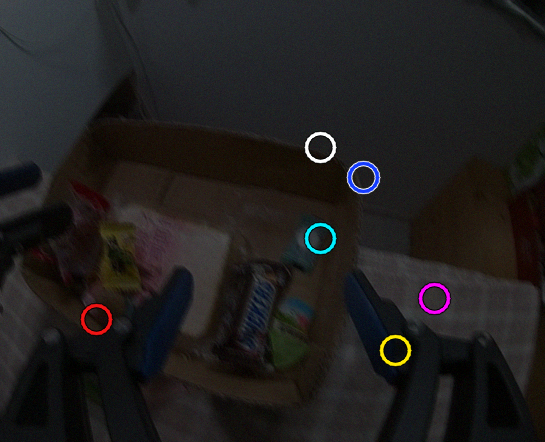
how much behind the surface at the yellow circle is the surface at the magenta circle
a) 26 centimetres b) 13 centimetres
b

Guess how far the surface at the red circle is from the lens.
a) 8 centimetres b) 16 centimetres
b

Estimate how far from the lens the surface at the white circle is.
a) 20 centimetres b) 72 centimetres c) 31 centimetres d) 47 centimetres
b

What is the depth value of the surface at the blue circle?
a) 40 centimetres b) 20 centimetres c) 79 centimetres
c

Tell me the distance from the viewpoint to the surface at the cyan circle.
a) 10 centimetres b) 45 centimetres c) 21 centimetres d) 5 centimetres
c

